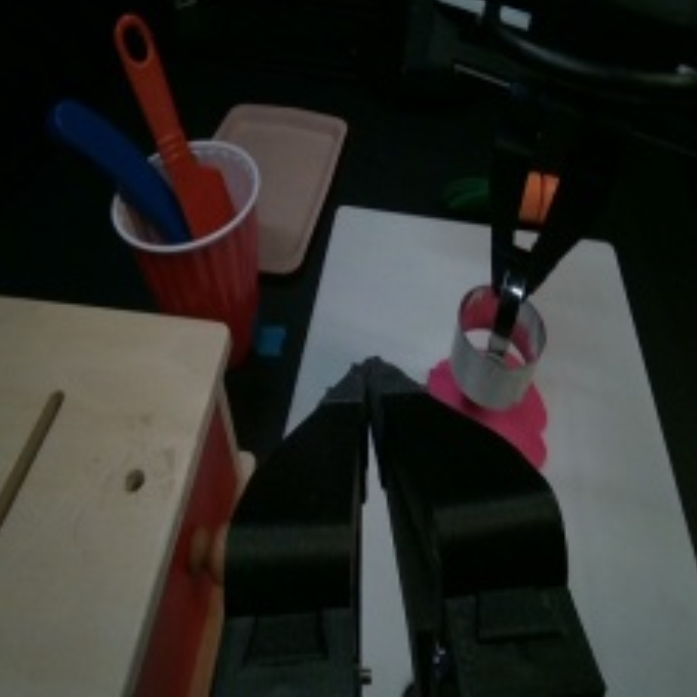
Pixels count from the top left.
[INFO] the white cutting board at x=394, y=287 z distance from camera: 0.42 metres.
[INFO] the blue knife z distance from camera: 0.28 metres.
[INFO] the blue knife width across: 0.02 metres.
